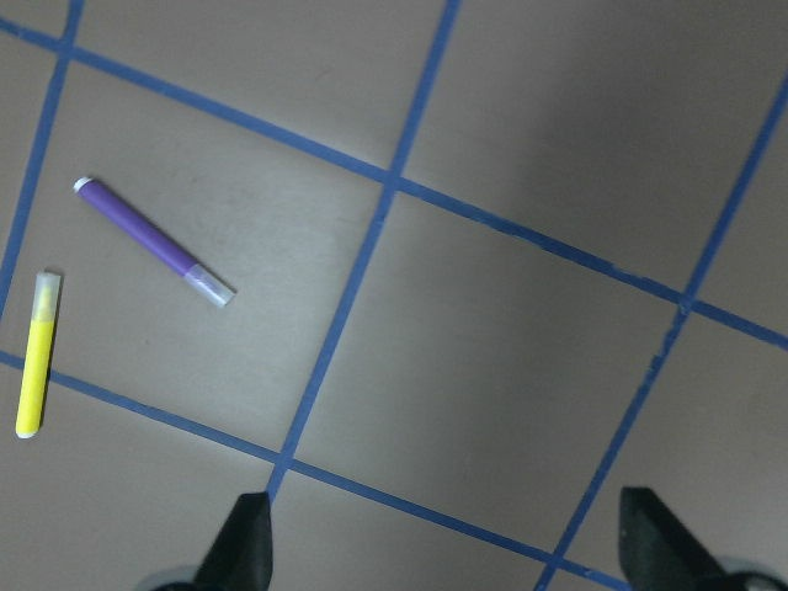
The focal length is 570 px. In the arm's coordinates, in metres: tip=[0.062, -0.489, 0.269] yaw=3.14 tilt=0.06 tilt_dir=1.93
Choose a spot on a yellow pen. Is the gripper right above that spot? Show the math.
Yellow pen: pixel (47, 282)
Where the gripper would land: (408, 312)
Offset right in the picture ≈ -0.266 m
Offset up in the picture ≈ 0.032 m
Picture right, in the arm's axes = (cos(yaw), sin(yaw)) = (cos(3.14), sin(3.14)) = (-1.000, 0.002)
Picture up, in the arm's axes = (-sin(yaw), cos(yaw)) = (-0.002, -1.000)
Move = offset right × picture right + offset up × picture up = -0.266 × (-1.000, 0.002) + 0.032 × (-0.002, -1.000) = (0.266, -0.033) m
Goal = tip + move = (0.062, -0.489) + (0.266, -0.033) = (0.328, -0.522) m
Distance to move = √(0.266² + (-0.033)²) = 0.268 m
Lined up (within 0.02 m)? 0.268 ≥ 0.02, so no
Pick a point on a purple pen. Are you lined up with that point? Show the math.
Purple pen: pixel (89, 190)
Where the gripper would land: (408, 312)
Offset right in the picture ≈ -0.225 m
Offset up in the picture ≈ 0.097 m
Picture right, in the arm's axes = (cos(yaw), sin(yaw)) = (cos(3.14), sin(3.14)) = (-1.000, 0.002)
Picture up, in the arm's axes = (-sin(yaw), cos(yaw)) = (-0.002, -1.000)
Move = offset right × picture right + offset up × picture up = -0.225 × (-1.000, 0.002) + 0.097 × (-0.002, -1.000) = (0.225, -0.097) m
Goal = tip + move = (0.062, -0.489) + (0.225, -0.097) = (0.287, -0.586) m
Distance to move = √(0.225² + (-0.097)²) = 0.245 m
Lined up (within 0.02 m)? 0.245 ≥ 0.02, so no
